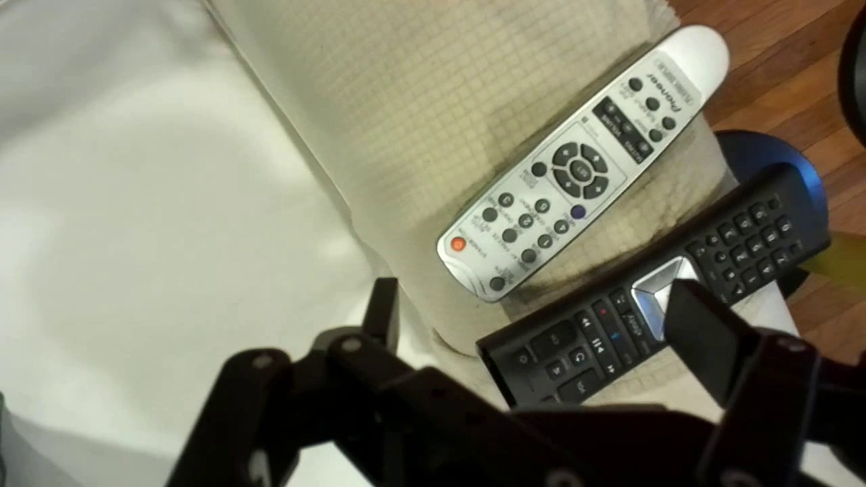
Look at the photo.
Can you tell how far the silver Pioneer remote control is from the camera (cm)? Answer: approx. 25.0 centimeters
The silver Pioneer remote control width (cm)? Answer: approx. 4.7 centimeters
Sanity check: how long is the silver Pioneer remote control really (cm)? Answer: approx. 17.2 centimeters
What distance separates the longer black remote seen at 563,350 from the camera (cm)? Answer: approx. 24.7 centimeters
